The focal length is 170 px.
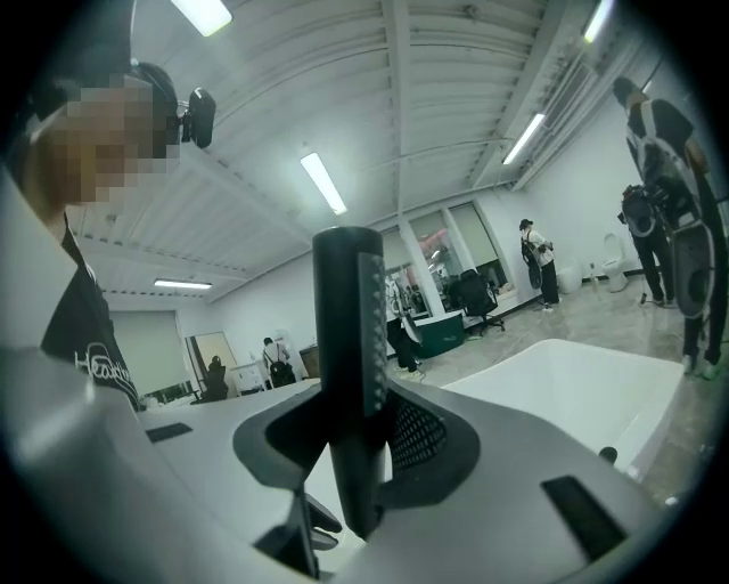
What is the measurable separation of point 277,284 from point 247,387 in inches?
97.67

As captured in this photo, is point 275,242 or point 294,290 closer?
point 275,242

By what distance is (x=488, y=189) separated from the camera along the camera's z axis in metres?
2.95

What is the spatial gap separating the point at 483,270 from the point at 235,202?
438.9 cm

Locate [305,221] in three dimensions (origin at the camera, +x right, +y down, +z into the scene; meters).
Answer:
(-0.962, -1.232, 2.719)

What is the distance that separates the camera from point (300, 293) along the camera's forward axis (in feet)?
11.55

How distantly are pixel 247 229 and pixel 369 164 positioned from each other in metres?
2.04

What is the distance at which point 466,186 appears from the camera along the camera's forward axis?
2.85 metres

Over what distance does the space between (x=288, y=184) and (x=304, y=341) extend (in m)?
2.87

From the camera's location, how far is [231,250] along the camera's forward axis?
257.0 cm

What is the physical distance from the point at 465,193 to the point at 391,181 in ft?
6.20

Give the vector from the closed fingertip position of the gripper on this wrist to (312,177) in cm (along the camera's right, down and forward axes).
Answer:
(-50.9, -126.7, 144.0)

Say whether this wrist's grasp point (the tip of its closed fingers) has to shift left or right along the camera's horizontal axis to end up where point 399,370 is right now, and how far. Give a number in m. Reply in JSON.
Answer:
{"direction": "right", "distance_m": 0.566}

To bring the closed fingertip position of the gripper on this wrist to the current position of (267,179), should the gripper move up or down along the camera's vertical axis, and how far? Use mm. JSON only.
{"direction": "up", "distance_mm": 1375}

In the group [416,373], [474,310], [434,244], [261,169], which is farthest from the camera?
[434,244]

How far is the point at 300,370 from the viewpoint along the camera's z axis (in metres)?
3.35

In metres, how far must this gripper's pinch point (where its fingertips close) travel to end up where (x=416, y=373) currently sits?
2.41

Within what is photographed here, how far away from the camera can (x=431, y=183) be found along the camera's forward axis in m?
2.67

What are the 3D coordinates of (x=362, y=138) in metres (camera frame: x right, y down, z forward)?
(0.005, -1.736, 1.529)

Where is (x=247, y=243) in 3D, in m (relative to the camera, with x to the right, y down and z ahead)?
(-2.002, -0.887, 2.615)

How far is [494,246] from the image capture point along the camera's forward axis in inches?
119.87

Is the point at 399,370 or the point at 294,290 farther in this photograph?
the point at 294,290

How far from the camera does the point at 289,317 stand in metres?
3.52

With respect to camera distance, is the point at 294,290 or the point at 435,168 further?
the point at 294,290

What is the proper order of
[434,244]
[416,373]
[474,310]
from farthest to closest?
[434,244]
[474,310]
[416,373]

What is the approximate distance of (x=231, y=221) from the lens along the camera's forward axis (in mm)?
1972

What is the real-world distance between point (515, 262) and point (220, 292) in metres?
6.84
